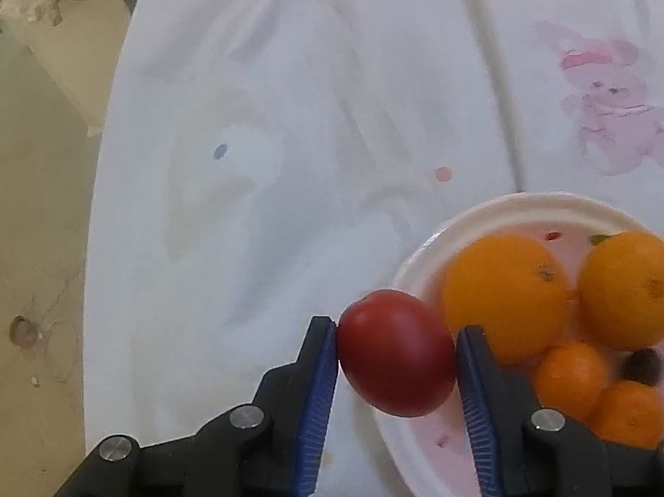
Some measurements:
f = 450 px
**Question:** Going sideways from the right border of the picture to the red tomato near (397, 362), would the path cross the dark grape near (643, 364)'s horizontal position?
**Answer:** Yes.

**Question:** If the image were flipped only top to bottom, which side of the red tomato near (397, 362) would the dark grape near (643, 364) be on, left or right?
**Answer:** Right.

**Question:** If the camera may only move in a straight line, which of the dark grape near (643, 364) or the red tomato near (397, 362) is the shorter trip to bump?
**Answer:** The red tomato.

